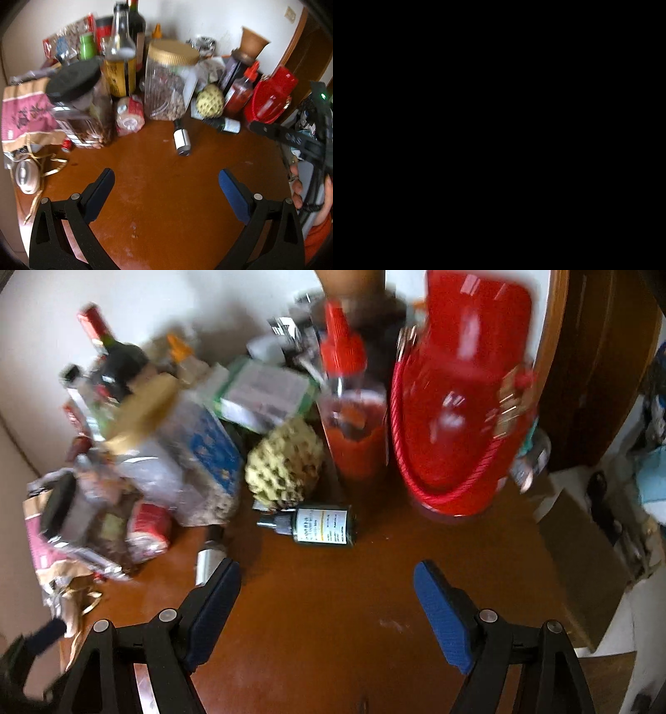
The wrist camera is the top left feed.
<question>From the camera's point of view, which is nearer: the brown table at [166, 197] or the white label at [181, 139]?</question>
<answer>brown table</answer>
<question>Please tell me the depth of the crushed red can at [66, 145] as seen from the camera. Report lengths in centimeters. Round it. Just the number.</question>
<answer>19</answer>
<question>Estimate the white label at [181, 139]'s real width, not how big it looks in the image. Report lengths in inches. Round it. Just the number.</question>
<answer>1</answer>
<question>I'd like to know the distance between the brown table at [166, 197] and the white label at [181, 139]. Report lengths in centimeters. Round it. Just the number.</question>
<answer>11</answer>
